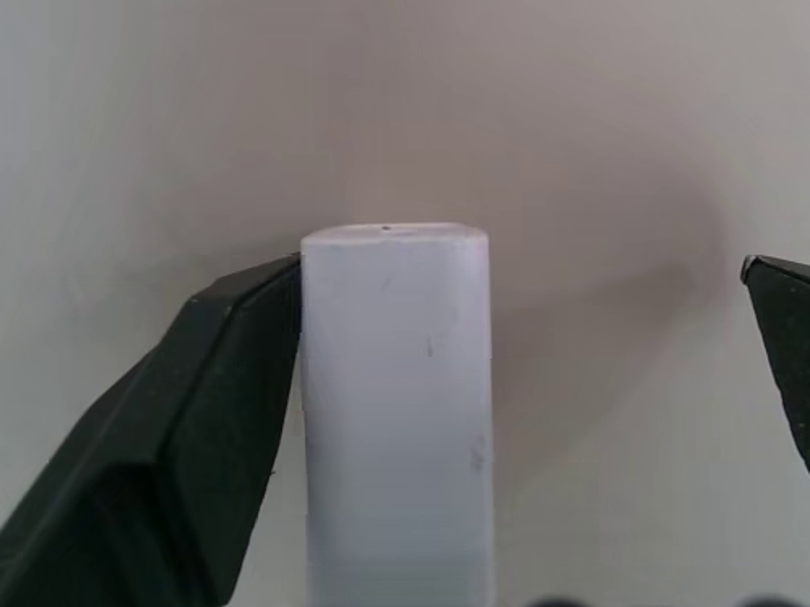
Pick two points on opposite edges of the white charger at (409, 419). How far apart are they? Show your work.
Physical size ≈ 2.4 cm
Edge pixels: (306, 421), (493, 419)
Size in pixels = √((493 - 306)² + (421 - 419)²) = 187 px
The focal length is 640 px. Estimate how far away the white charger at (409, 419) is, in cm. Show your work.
Distance from the camera = focal length × physical size / size in pixels = 640 × 2.4 / 187 = 8.2 cm
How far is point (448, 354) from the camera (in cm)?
8.0
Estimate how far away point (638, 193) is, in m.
0.110
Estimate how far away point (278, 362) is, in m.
0.086
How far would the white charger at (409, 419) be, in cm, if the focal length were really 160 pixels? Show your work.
Distance from the camera = focal length × physical size / size in pixels = 160 × 2.4 / 187 = 2.1 cm
